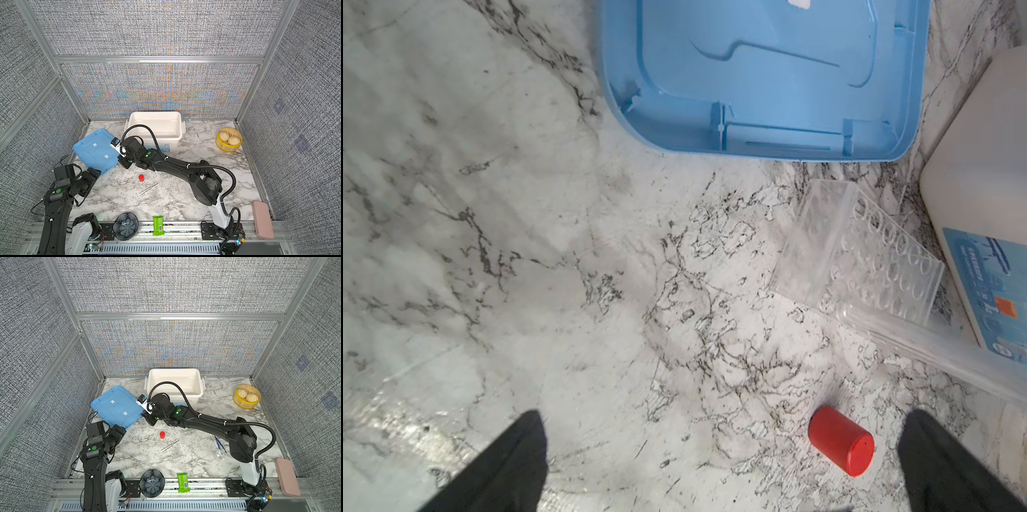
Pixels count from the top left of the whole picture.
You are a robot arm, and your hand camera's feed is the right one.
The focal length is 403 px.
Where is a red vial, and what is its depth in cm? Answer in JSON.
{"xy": [843, 440], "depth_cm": 27.4}
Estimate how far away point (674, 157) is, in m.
0.211
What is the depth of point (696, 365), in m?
0.233
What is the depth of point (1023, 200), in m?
0.272
